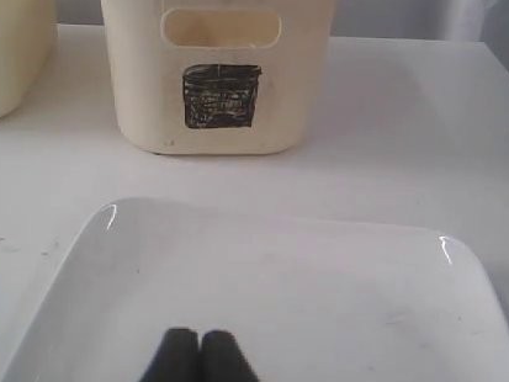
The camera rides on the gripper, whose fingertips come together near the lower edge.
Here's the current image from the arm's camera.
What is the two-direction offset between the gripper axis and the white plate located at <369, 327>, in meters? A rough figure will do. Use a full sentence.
The in-plane displacement from the gripper axis to the white plate located at <369, 327> amounts to 0.10 m right and 0.11 m down.
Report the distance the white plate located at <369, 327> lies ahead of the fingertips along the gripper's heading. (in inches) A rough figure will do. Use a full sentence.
The axial distance from the jaws to the white plate located at <369, 327> is 8 in.
